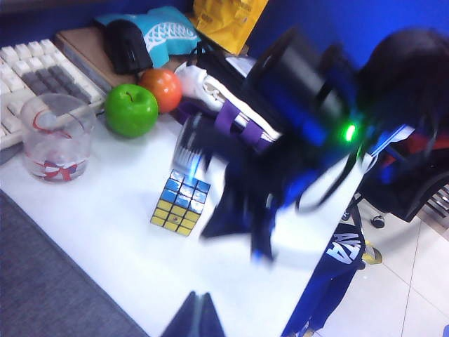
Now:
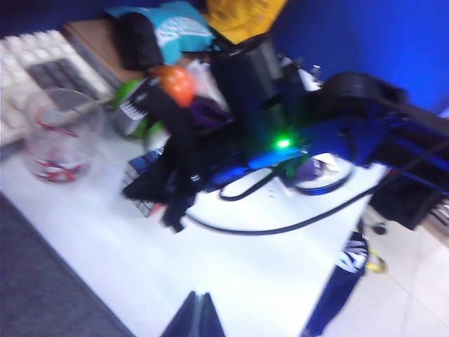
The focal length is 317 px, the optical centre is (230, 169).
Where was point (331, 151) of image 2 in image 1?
moved
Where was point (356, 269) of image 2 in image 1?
[350, 260]
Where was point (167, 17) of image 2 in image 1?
[154, 22]
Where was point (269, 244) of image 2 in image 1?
hidden
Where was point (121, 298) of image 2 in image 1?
[119, 285]
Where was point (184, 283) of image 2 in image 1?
[179, 271]
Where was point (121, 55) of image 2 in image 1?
[112, 61]
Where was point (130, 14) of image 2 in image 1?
[119, 21]
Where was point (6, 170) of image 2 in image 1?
[7, 172]
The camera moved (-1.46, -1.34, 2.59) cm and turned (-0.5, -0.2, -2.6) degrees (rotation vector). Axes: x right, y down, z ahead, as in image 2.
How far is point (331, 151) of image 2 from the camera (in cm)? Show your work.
In image 1: it moved, so can't triangulate
Estimated depth ~ 27.0 cm
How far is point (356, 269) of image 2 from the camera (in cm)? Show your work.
In image 1: (350, 260)
Lens distortion: small
With the camera's turn undone = (350, 260) rotated by (0.5, 0.2, 2.6) degrees = (347, 262)
Parallax in x = 347 - 356 = -9 px, too small to triangulate
Estimated depth ~ 97.6 cm
